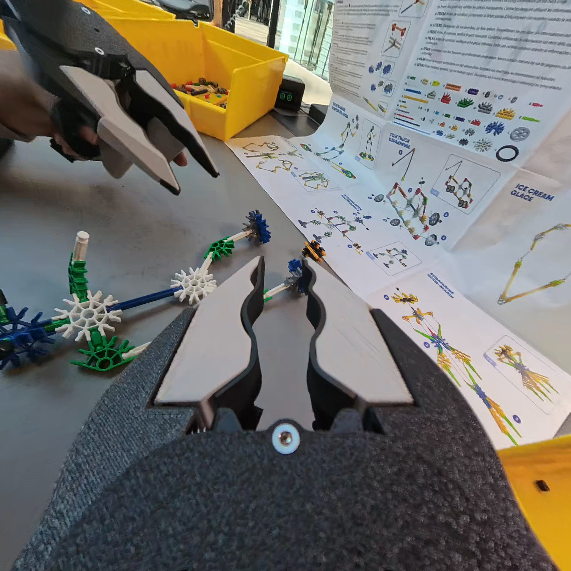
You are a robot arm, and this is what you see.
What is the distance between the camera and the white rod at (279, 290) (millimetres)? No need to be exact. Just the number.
226
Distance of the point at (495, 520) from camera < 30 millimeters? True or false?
False.
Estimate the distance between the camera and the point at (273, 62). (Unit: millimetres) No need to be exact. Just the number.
454
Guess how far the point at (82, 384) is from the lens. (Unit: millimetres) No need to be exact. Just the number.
155
